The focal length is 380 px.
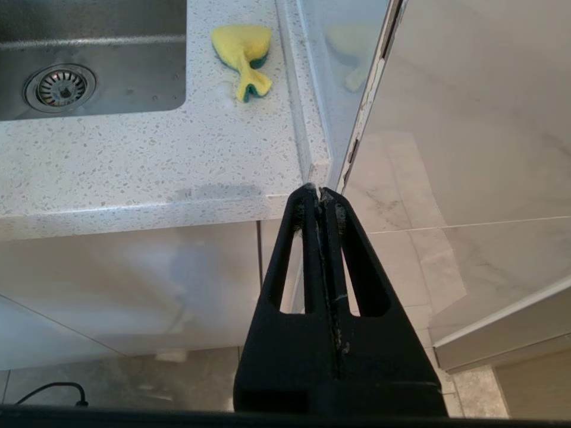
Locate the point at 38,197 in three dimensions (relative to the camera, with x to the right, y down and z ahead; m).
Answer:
(-0.190, -0.013, 0.290)

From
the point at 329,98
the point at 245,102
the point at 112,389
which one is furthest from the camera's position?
the point at 112,389

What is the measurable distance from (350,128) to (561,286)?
23.68 inches

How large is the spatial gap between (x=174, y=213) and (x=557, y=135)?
271mm

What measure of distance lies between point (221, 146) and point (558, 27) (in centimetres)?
23.3

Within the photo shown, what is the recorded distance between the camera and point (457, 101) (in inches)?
8.04

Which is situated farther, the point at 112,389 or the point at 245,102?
the point at 112,389

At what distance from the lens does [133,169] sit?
0.305 m

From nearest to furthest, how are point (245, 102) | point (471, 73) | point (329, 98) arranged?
point (471, 73), point (329, 98), point (245, 102)

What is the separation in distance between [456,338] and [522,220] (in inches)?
27.81

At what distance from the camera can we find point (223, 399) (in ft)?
3.221

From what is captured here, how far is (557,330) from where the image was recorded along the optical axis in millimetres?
700

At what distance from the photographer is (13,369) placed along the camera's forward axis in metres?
0.976

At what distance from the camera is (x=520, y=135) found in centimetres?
23.8

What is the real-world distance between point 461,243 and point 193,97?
12.11 inches

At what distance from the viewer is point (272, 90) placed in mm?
351

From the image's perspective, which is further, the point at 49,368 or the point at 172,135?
the point at 49,368

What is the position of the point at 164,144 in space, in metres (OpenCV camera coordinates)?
(-0.101, -0.058, 0.319)

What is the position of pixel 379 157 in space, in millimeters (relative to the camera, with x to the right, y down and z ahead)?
(60, -36, 242)

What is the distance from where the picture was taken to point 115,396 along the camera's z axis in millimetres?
971

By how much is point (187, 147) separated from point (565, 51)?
0.256m

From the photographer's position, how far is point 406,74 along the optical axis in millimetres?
183
